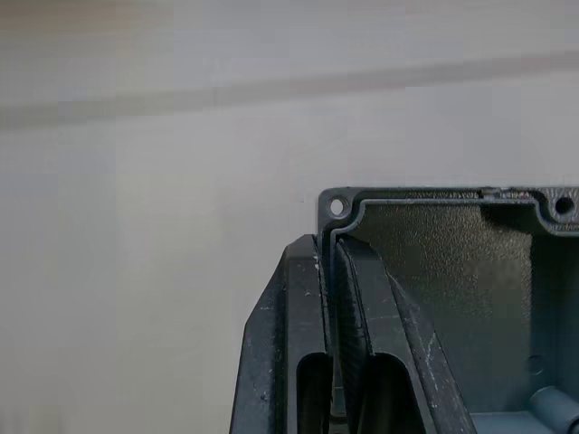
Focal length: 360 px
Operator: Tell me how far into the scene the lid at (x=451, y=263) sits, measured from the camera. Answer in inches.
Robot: I'd estimate 4.0 in.
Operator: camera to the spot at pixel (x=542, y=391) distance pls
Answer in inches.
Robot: That's 4.0 in.
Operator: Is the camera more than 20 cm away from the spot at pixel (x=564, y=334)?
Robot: No.
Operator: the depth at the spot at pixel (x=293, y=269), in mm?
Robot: Approximately 75 mm.
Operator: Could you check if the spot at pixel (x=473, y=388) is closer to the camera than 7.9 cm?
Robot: No.
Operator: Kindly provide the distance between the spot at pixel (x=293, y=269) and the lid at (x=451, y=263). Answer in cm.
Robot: roughly 5.4 cm
